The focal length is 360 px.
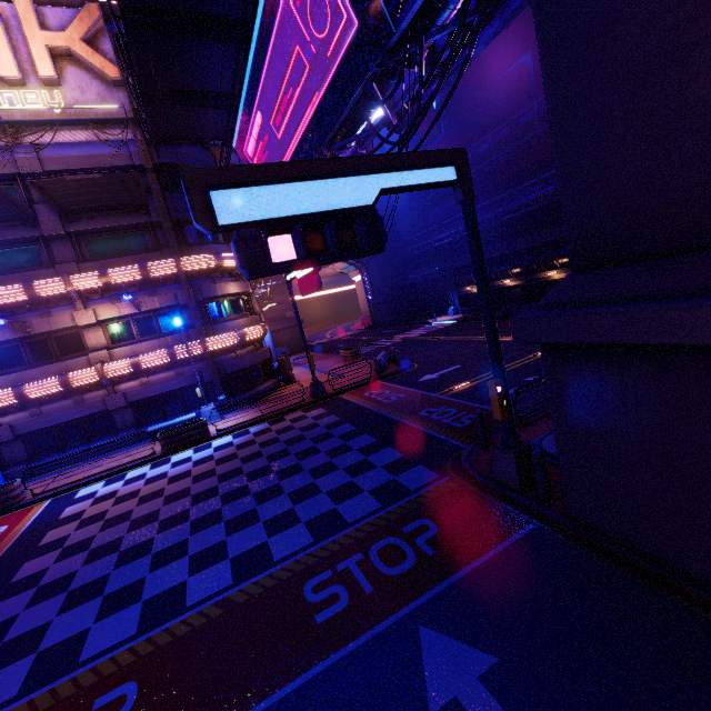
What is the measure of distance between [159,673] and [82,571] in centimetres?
517

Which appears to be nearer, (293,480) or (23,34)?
(293,480)

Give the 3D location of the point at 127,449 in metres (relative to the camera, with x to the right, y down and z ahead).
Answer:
(-12.35, 5.08, 19.23)

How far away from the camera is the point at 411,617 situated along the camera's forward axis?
568cm

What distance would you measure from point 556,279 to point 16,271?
37250 mm

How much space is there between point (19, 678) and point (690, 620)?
10.8 metres

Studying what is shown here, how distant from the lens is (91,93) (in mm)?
17609

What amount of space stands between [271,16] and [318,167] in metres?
9.83

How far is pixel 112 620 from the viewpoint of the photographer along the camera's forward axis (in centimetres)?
722

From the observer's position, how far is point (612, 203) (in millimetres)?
4922

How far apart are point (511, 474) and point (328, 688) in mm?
5244

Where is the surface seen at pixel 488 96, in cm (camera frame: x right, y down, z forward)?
(1666, -3256, 4462)

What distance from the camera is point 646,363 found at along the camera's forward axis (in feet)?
15.5

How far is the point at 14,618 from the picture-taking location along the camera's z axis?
8039 mm

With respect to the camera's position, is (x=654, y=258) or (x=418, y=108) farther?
(x=418, y=108)

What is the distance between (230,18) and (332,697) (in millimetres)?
18990

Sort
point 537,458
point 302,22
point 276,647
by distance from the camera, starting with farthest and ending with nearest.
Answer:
point 302,22
point 537,458
point 276,647

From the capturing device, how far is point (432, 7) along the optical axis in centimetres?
830

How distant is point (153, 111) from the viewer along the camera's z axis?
16859 millimetres

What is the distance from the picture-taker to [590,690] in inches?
165

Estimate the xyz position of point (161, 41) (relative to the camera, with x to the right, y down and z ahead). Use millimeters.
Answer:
(-7161, -11594, 13133)

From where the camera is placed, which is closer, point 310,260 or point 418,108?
point 310,260

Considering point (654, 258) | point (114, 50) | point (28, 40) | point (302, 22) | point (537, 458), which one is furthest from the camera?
point (114, 50)
